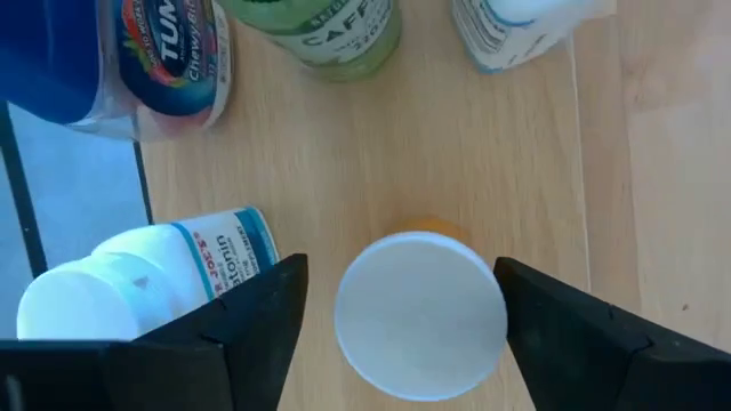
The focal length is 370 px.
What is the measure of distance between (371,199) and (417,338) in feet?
0.275

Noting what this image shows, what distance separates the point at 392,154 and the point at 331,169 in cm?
2.9

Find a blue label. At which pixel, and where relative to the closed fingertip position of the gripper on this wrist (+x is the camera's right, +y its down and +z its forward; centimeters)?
(509, 27), offset (3.0, -7.1, -0.5)

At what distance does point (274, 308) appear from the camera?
78mm

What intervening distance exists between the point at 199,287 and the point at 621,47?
0.713 feet

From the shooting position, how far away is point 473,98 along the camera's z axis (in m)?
0.156

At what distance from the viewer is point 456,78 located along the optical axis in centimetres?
15.7

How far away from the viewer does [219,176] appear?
18.0 cm

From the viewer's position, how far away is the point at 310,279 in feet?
0.581

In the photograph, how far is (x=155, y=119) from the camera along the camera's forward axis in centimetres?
12.8

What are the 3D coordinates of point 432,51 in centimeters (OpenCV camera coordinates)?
(2.7, -6.7, 15.7)

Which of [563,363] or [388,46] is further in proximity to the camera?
[388,46]

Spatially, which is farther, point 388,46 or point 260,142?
point 260,142

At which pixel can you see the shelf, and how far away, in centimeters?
(501,160), 15.7 centimeters

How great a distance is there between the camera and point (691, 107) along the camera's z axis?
178mm

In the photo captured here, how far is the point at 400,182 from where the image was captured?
0.165m

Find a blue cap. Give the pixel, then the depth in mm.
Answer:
(48, 55), 97 mm

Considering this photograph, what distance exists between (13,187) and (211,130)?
141.8 cm

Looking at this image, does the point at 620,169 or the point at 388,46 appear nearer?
the point at 388,46

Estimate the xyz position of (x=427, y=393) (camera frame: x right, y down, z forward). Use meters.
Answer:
(0.015, 0.046, 0.092)

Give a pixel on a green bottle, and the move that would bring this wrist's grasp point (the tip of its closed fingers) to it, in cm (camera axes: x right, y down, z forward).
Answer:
[326, 33], offset (-2.2, -7.0, -0.3)
